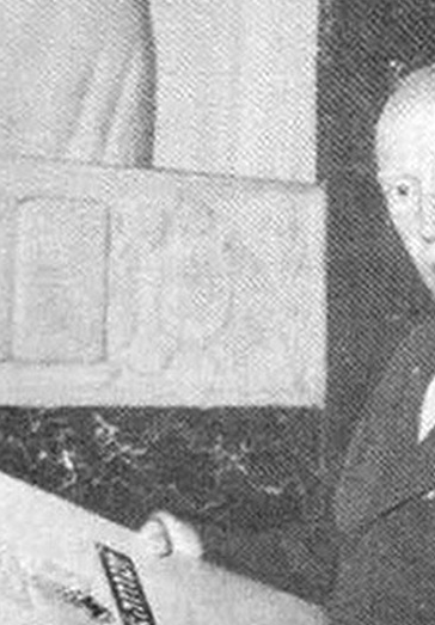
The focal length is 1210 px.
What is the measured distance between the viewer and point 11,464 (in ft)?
3.48

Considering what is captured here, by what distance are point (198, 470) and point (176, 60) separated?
1.28ft

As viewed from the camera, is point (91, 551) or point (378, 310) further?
point (378, 310)

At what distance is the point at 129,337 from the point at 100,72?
248 mm

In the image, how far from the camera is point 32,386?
3.50 feet

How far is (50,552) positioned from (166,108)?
435 millimetres

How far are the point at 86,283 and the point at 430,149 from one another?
35cm

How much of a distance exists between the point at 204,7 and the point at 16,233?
29cm

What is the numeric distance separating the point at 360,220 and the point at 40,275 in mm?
321

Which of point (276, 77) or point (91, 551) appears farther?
point (276, 77)

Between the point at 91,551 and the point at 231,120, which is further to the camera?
the point at 231,120

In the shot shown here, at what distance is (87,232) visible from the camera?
109 centimetres

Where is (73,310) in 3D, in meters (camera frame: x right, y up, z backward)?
(-0.13, 0.00, -1.08)

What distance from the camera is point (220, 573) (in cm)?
109

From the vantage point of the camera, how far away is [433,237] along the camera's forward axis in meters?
1.16

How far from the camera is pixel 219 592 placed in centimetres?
106

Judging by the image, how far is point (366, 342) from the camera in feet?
3.91

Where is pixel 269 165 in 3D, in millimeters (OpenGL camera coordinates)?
(51, 143, -1170)

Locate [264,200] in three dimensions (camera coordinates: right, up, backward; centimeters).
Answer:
(5, 11, -116)

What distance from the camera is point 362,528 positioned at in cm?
115

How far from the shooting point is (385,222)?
1171mm
